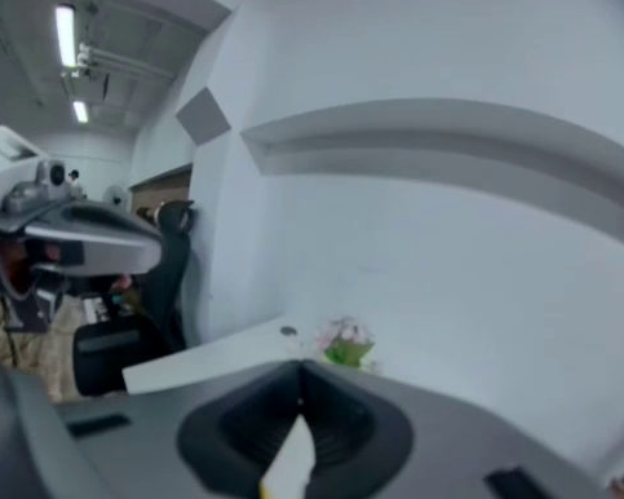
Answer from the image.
Question: Which one's further back, point (408,296) or point (357,230)? Reply in plain English.
Answer: Of point (408,296) and point (357,230), the more remote from the camera is point (357,230).

Question: What's the depth to point (149,140)? Reply in plain English.
Answer: The depth of point (149,140) is 226.6 cm.

Question: Distance from point (149,140) to point (408,296)? Reply in plain English.
Answer: Point (408,296) and point (149,140) are 378.3 cm apart.

Question: How far is point (194,314) from me, looking through this camera? Reply in plain English.
Answer: Point (194,314) lies at roughly 89.8 cm from the camera.

Question: Tell me the distance from the viewpoint to point (169,181). Reply in plain English.
Answer: Relative to the camera, point (169,181) sits at a depth of 182.6 cm.

Question: Tell me how far into the scene point (456,234) sits, measured from the camera. Reply in plain English.
Answer: In camera coordinates, point (456,234) has a depth of 43.5 cm.

Question: Tell me how far into the scene point (197,198) sits, measured from the camera. Reply in plain English.
Answer: The camera sees point (197,198) at a depth of 85.5 cm.

